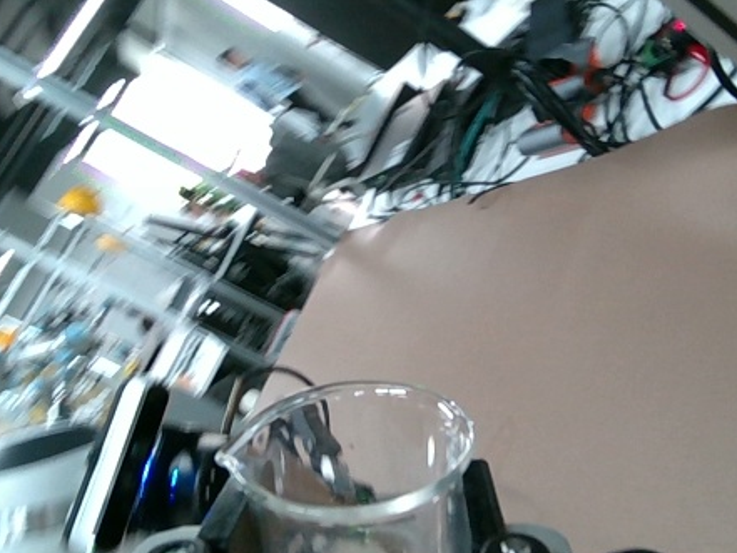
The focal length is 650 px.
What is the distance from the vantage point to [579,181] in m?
0.628

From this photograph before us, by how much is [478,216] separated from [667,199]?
13.22 inches

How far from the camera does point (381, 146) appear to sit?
130.8 centimetres

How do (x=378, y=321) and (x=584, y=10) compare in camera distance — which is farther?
(x=378, y=321)

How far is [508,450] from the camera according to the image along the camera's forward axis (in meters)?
0.526

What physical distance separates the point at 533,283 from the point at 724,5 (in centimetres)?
33.6

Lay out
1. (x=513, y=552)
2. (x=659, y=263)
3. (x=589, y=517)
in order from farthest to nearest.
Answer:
(x=659, y=263), (x=589, y=517), (x=513, y=552)

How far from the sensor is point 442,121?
108.3 centimetres

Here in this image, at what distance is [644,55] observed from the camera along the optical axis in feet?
1.982

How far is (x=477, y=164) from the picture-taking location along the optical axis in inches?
36.64

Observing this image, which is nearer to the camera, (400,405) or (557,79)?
(400,405)

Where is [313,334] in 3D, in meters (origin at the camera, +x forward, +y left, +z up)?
(1.249, 0.104, -0.111)

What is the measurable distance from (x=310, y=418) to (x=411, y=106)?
1.153 m

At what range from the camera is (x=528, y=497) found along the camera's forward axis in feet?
1.571

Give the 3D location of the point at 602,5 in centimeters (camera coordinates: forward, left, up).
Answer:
(78.0, -29.3, 33.9)

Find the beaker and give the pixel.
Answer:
[351,508]

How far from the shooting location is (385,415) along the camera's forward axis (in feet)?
0.541

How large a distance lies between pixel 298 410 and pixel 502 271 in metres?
0.548
